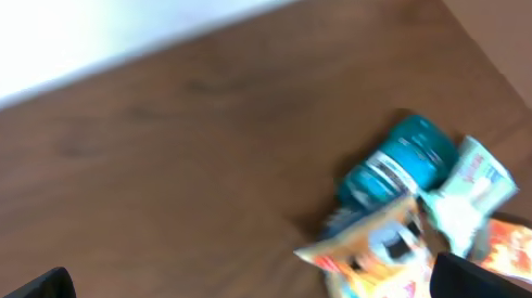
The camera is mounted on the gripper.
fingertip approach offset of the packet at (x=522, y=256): 23 centimetres
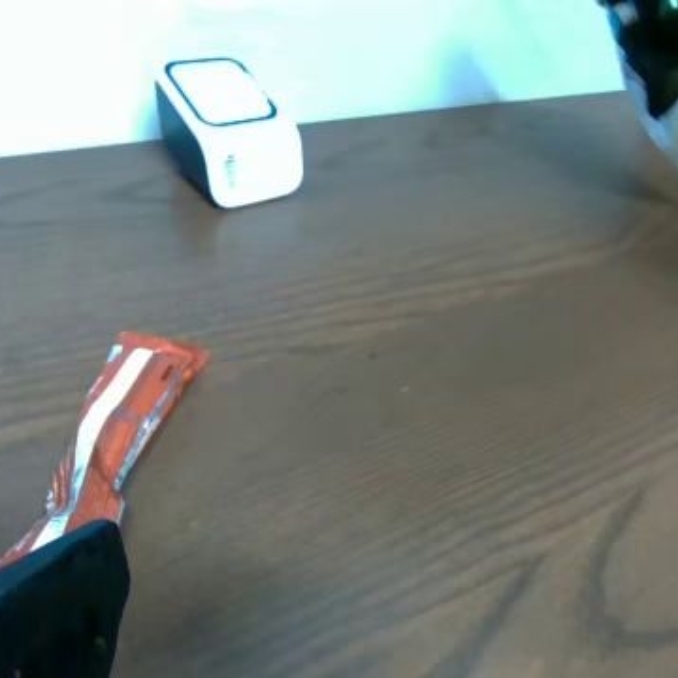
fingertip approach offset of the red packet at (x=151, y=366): 24 centimetres
